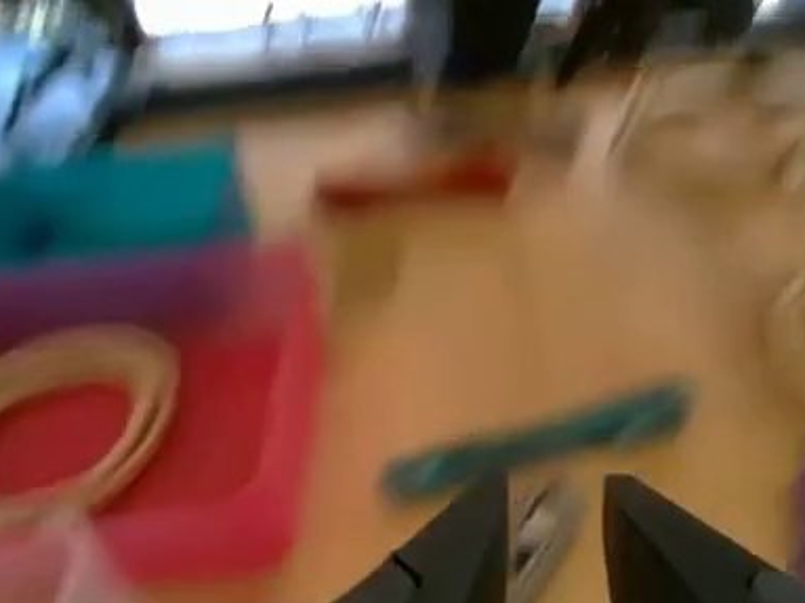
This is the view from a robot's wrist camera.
the pink bin at (x=200, y=522) left-right relation to gripper:
Left.
the pink bin at (x=200, y=522) forward offset from fingertips along the gripper's axis:
15.3 centimeters.
the pink bin at (x=200, y=522) up/down offset (gripper frame):
Down: 9.7 centimeters.
